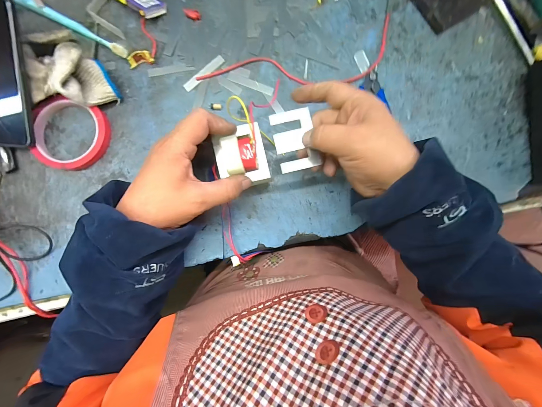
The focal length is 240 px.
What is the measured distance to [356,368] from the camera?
0.465ft

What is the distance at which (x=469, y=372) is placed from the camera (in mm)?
172

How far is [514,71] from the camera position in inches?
13.23

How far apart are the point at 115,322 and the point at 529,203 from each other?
22.47 inches

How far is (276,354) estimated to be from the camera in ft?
0.54

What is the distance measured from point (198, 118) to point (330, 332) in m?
0.21

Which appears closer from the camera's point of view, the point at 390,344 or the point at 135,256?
the point at 390,344

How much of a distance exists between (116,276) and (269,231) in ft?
0.57

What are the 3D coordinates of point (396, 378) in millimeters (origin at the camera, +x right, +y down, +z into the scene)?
(71, 99, 135)

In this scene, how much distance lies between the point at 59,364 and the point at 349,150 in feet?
1.19

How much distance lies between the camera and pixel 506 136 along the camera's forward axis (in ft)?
1.09

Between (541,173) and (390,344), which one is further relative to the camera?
(541,173)

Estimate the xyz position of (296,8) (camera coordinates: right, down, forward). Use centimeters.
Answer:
(3.6, -27.4, 33.4)

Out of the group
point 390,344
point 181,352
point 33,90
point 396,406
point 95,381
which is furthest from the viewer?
point 33,90

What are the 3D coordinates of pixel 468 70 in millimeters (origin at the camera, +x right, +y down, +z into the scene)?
(277, -187, 334)

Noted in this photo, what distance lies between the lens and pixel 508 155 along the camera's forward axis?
1.078 ft

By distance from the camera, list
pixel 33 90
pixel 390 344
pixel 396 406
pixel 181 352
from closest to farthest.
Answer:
1. pixel 396 406
2. pixel 390 344
3. pixel 181 352
4. pixel 33 90

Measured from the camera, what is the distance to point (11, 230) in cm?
31.2

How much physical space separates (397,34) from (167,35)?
322 mm

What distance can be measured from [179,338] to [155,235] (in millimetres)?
96

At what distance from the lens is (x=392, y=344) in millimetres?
157

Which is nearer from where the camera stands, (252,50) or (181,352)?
(181,352)

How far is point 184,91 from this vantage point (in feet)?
1.07
